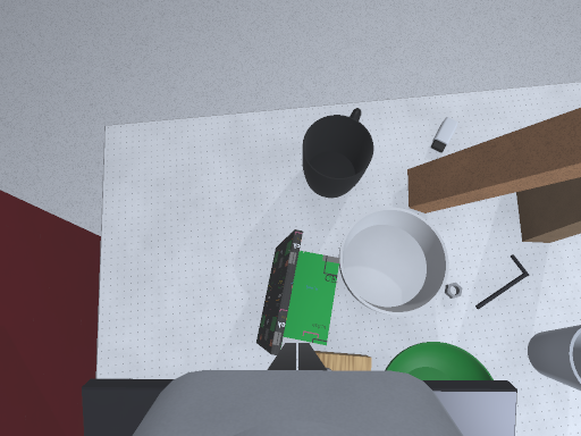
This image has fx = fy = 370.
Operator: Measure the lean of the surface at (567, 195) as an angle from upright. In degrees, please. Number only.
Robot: 0
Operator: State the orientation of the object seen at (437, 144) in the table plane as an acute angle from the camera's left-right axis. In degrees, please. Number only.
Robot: 60
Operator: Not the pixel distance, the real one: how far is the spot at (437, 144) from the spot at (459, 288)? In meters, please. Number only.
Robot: 0.182
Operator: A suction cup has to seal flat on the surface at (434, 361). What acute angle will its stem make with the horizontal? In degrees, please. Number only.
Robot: 61
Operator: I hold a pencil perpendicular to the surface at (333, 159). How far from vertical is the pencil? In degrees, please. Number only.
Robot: 0
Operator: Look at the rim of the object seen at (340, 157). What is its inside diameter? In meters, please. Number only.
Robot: 0.074
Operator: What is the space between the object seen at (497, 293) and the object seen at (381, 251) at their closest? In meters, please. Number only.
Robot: 0.060
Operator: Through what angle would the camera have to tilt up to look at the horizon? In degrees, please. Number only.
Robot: 74
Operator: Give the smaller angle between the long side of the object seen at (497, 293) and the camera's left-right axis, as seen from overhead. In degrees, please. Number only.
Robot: 31
